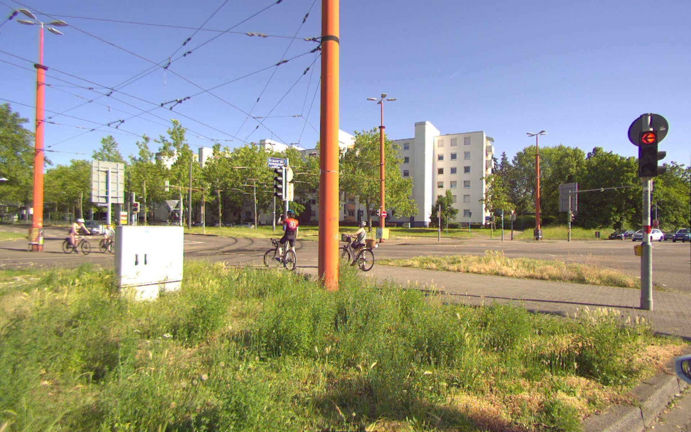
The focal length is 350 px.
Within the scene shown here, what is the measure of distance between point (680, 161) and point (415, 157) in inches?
2019

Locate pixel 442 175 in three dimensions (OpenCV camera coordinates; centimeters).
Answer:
(1931, -849, 7291)

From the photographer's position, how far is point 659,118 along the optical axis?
21.5 ft

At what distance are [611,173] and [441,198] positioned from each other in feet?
94.2

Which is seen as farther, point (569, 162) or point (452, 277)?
point (569, 162)

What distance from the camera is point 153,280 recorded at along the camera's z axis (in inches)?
271

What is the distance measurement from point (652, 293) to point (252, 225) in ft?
171

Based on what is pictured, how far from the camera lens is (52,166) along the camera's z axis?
6947 centimetres

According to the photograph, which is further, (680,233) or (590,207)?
(590,207)

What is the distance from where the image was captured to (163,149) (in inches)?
1708

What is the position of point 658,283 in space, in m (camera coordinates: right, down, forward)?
(7.66, 1.55, 8.76)

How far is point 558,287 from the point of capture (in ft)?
27.5

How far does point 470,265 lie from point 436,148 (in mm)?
65324

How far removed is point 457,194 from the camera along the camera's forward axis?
7133cm

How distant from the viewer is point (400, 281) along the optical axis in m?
9.19

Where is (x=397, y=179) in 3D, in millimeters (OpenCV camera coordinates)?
(7916, -6081, 57095)

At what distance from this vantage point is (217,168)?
58.6m

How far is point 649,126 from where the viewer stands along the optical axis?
262 inches

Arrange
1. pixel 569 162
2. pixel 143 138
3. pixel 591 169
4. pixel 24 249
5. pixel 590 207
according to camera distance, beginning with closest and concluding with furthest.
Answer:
pixel 24 249, pixel 143 138, pixel 590 207, pixel 591 169, pixel 569 162

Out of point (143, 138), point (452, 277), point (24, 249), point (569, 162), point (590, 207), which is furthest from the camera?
point (569, 162)

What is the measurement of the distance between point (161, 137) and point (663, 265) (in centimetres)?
4863

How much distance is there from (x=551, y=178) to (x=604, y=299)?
81.1m
